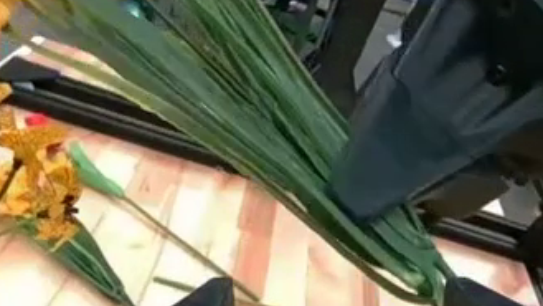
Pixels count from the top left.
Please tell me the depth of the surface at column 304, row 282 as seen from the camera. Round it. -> 0.57 metres
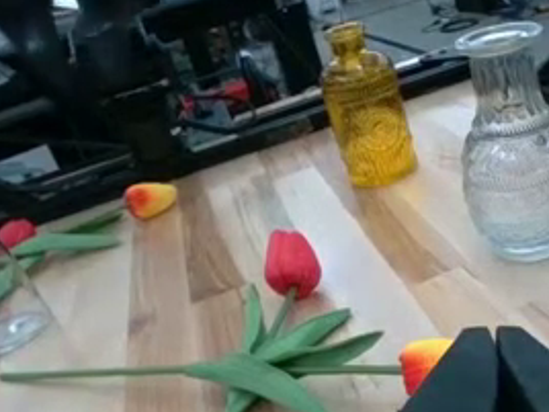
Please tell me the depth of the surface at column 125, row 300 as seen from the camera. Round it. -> 0.51 metres
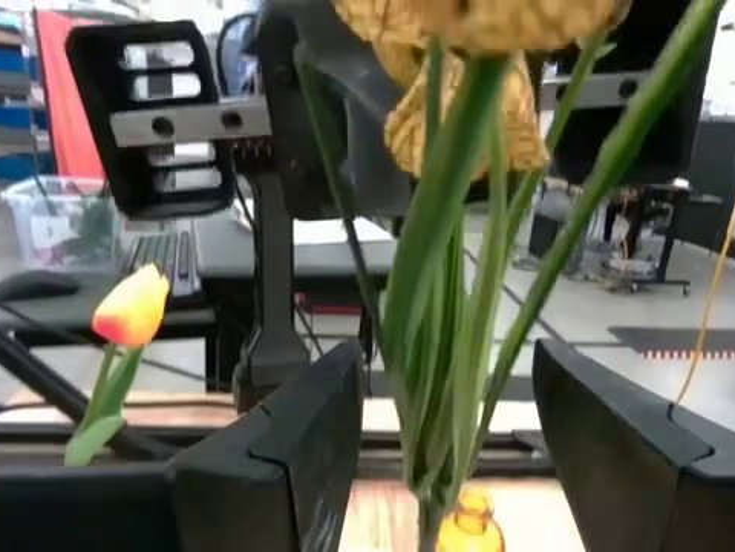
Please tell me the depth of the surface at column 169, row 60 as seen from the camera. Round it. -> 0.15 metres
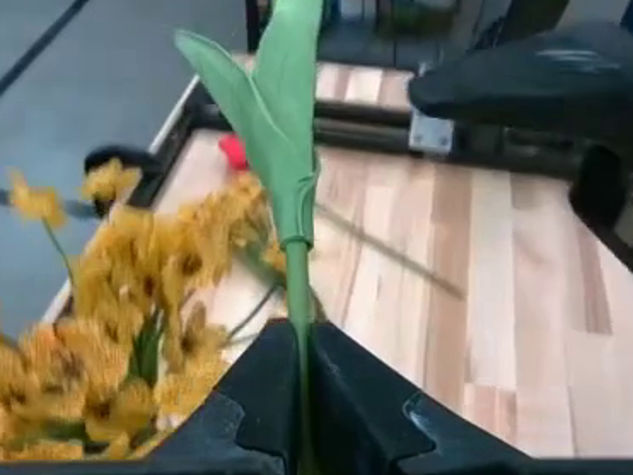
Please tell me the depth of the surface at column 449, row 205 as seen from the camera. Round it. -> 0.65 metres
